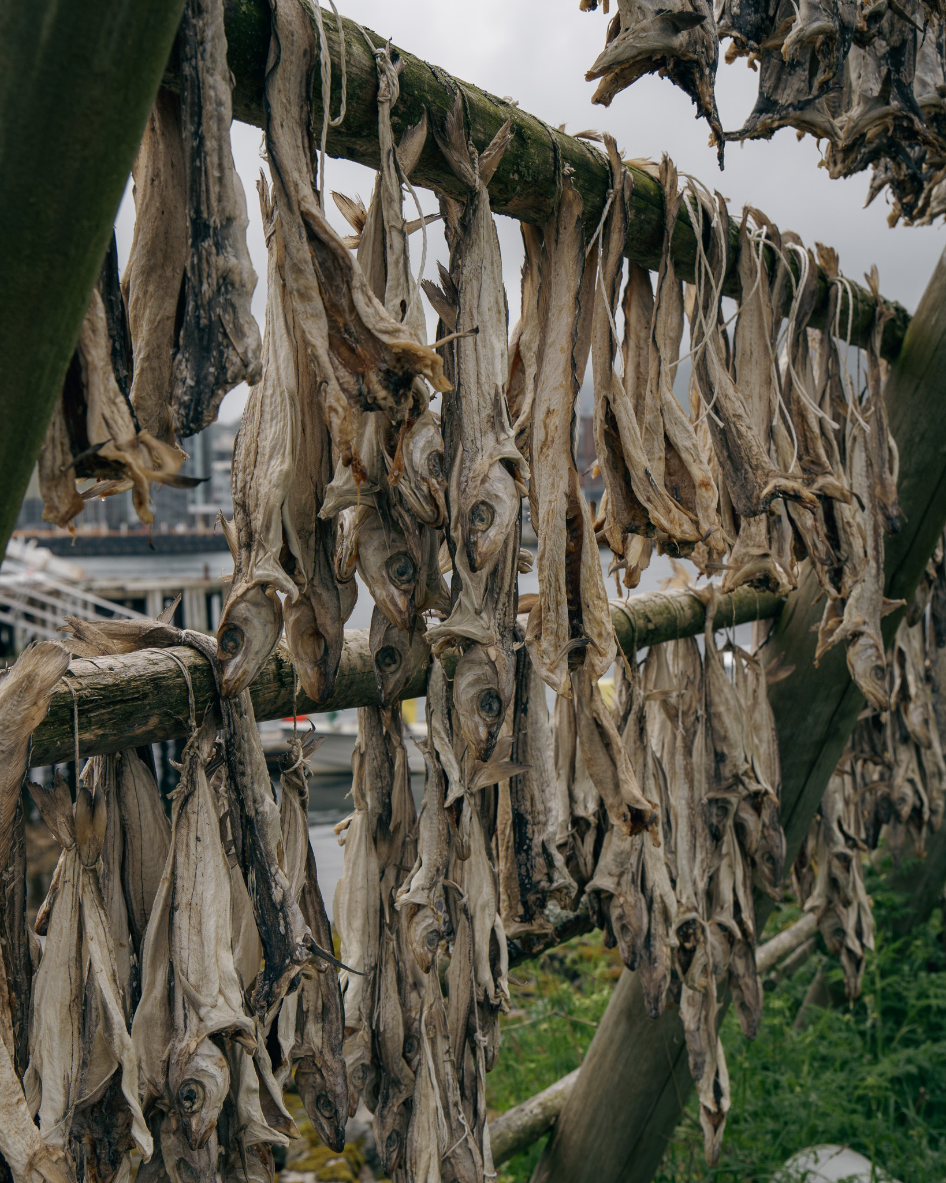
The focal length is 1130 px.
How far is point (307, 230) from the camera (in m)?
1.048
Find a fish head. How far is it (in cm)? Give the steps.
Location: (389, 572)
Endpoints: (370, 517), (408, 632)
Apparent size = √((408 - 370)² + (632 - 517)²) = 121 px
Actual size ≈ 13.3 cm
Distance = focal length × actual size / apparent size = 1130 × 13.3 / 121 = 124.2 cm
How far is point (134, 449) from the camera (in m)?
0.886
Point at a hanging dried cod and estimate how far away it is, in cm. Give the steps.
Location: (477, 450)
Endpoints: (458, 95), (486, 757)
Apparent size = √((486 - 458)² + (757 - 95)²) = 663 px
Actual size ≈ 73.4 cm
Distance = focal length × actual size / apparent size = 1130 × 73.4 / 663 = 125.1 cm
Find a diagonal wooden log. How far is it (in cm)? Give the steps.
Location: (160, 683)
Endpoints: (36, 730), (781, 606)
Apparent size = √((781 - 36)² + (730 - 606)²) = 755 px
Actual size ≈ 90.2 cm
Distance = focal length × actual size / apparent size = 1130 × 90.2 / 755 = 135.0 cm
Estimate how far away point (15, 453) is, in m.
0.805
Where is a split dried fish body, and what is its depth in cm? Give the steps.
Location: (557, 471)
Endpoints: (566, 178), (566, 694)
Apparent size = 694 - 178 = 516 px
Actual size ≈ 62.5 cm
Distance = focal length × actual size / apparent size = 1130 × 62.5 / 516 = 136.9 cm
